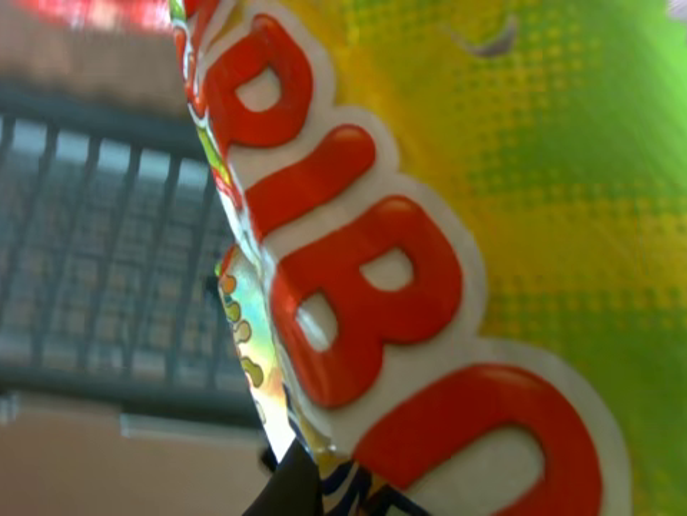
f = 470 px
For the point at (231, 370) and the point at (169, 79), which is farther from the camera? It's the point at (231, 370).
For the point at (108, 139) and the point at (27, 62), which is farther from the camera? It's the point at (108, 139).
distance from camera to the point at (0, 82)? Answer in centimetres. It's 40.6 cm away.
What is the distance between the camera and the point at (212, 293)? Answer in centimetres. It's 43.5 cm away.
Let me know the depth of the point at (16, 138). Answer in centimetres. Roughly 42.4 cm from the viewpoint.
